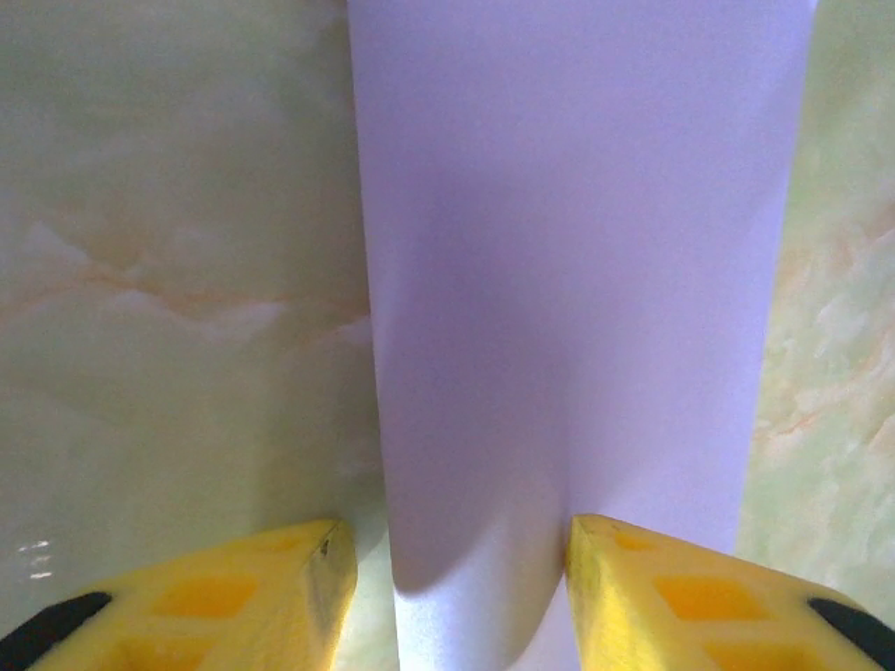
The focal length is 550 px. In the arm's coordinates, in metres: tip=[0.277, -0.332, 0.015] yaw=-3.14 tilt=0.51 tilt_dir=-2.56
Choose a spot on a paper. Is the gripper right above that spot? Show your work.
Paper: at (576, 160)
Going straight down, the gripper lands at: (452, 504)
Gap right in the picture ≈ 0.021 m
Gap up in the picture ≈ 0.058 m
Picture right, in the arm's axes = (cos(yaw), sin(yaw)) = (cos(-3.14), sin(-3.14)) = (-1.000, -0.002)
Picture up, in the arm's axes = (-sin(yaw), cos(yaw)) = (0.002, -1.000)
Move = gap right * picture right + gap up * picture up = 0.021 * (-1.000, -0.002) + 0.058 * (0.002, -1.000) = (-0.021, -0.058) m
Goal = tip + move = (0.277, -0.332) + (-0.021, -0.058) = (0.256, -0.390) m
Distance to move = sqrt((-0.021)^2 + (-0.058)^2) = 0.062 m
Lined up (within 0.02 m)? 0.062 >= 0.02, so no
